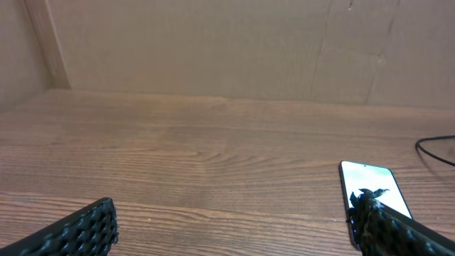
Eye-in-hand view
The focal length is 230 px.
Input: how far is the hand from the phone at column 362, row 175 at the finger tips
(in m)
Output: 0.329
